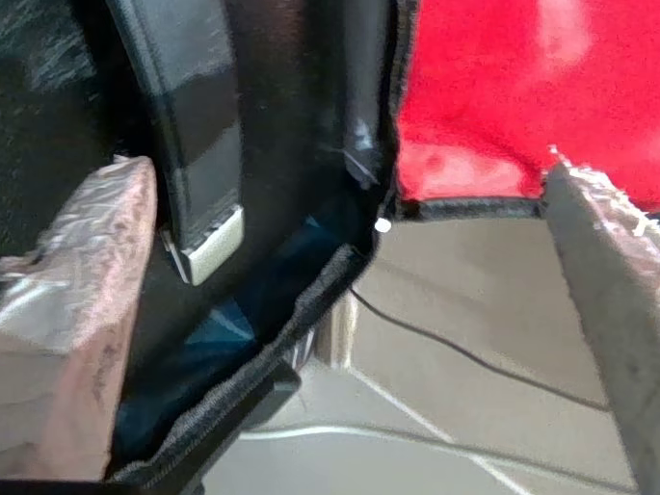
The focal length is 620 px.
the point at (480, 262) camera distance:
47.3 centimeters
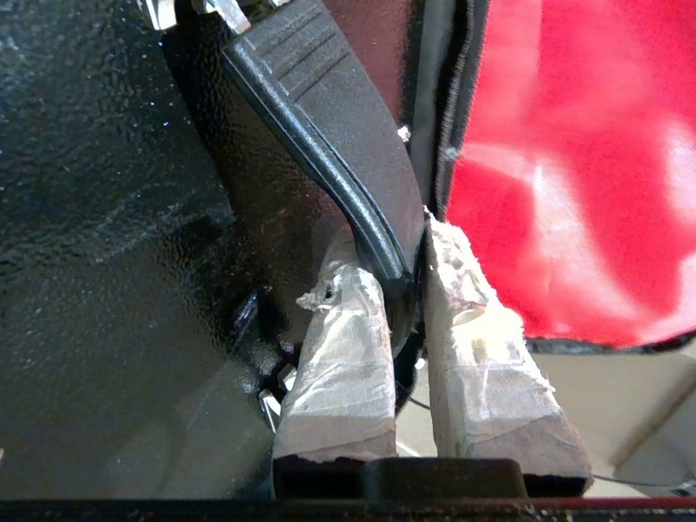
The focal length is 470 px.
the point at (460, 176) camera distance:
21.7 centimeters
